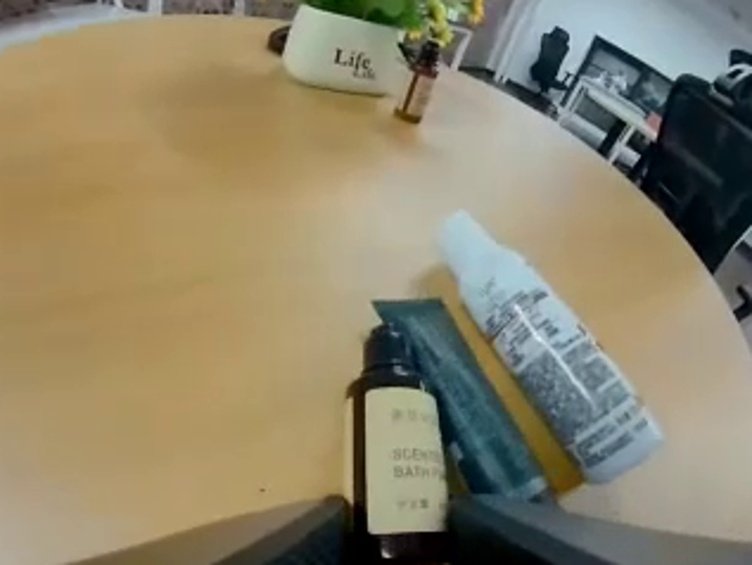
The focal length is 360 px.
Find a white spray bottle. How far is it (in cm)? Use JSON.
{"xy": [553, 352], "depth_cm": 14.0}
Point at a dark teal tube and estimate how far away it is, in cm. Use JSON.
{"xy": [468, 397], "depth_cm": 13.2}
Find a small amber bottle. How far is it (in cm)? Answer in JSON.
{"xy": [402, 464], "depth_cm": 10.0}
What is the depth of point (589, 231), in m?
0.316
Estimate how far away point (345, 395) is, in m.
0.137
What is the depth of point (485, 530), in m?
0.083
